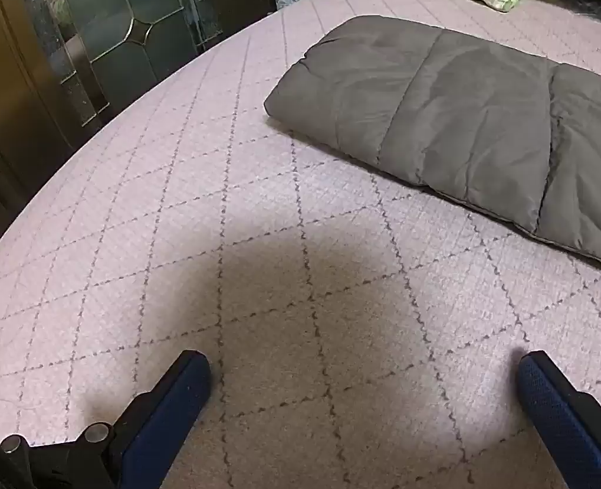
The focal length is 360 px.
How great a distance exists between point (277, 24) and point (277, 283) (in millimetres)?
310

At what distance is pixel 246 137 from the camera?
201 mm

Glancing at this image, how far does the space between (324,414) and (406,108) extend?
135 mm

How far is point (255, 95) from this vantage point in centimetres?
23.3

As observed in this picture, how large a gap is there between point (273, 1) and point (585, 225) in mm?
750

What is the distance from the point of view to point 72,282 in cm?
15.9

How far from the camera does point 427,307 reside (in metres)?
0.119

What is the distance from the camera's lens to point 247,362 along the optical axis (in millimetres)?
119

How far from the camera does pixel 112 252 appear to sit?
165 millimetres

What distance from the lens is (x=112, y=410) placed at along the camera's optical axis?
0.373ft

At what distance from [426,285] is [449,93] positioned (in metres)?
0.100

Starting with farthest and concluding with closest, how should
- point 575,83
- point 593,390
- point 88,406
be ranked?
point 575,83
point 88,406
point 593,390

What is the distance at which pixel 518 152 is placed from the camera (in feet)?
0.432

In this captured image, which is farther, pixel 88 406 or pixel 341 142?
pixel 341 142

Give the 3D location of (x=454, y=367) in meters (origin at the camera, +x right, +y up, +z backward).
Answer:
(0.048, -0.040, -0.104)

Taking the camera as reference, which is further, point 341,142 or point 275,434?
point 341,142

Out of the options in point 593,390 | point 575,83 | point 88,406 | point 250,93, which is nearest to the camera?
point 593,390

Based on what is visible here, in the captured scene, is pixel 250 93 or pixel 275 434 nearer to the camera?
pixel 275 434

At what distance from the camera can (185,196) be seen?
0.586 ft

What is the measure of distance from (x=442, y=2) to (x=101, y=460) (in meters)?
0.420

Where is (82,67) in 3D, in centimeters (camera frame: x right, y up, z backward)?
(-39.1, 29.7, -49.2)

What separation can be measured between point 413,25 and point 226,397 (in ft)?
0.789

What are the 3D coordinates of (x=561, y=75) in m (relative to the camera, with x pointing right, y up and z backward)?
(0.156, 0.108, -0.164)
